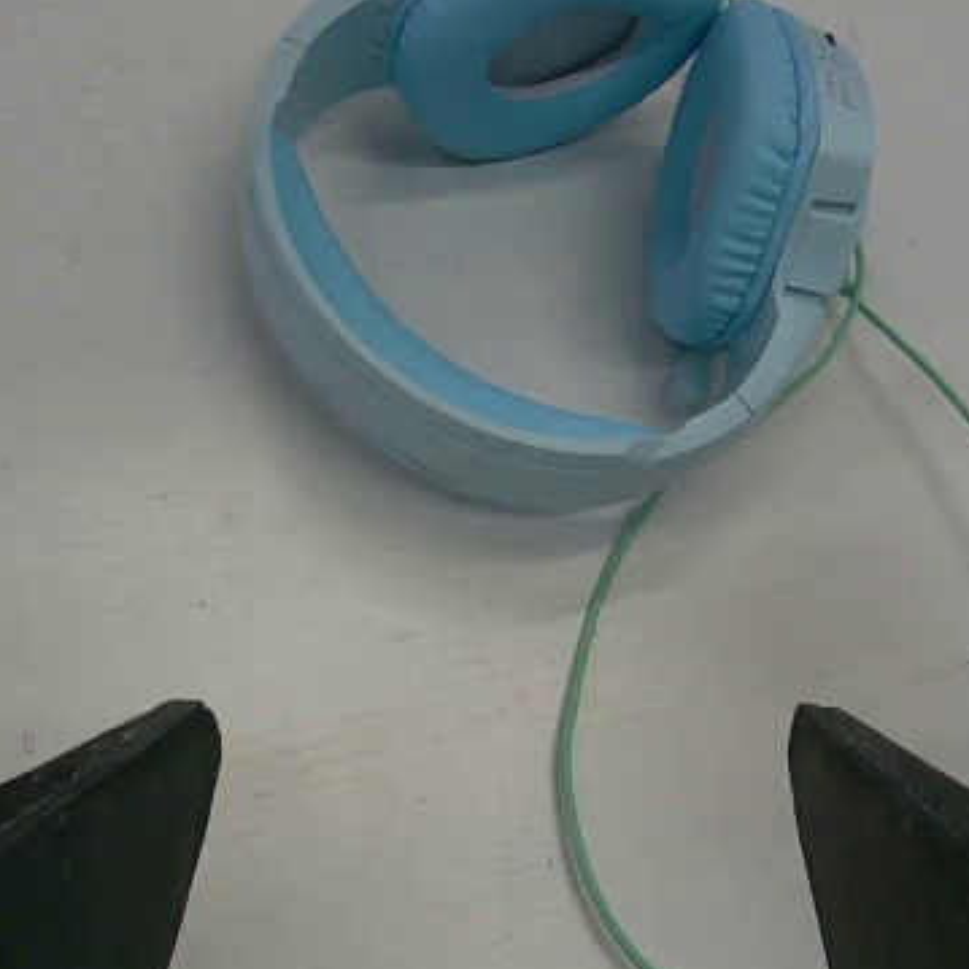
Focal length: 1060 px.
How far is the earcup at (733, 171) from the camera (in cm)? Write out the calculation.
Actual size ~ 10.6 cm
Endpoints: (678, 339), (786, 14)
Apparent size = sqrt((786 - 678)**2 + (339 - 14)**2) = 342 px
Depth = focal length * actual size / apparent size = 1060 * 10.6 / 342 = 32.9 cm
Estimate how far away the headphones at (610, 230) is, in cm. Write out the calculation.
Actual size ~ 17.9 cm
Endpoints: (244, 230), (859, 230)
Apparent size = 859 - 244 = 615 px
Depth = focal length * actual size / apparent size = 1060 * 17.9 / 615 = 30.9 cm
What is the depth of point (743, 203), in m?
0.303
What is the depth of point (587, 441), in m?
0.291
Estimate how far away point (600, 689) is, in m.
0.326
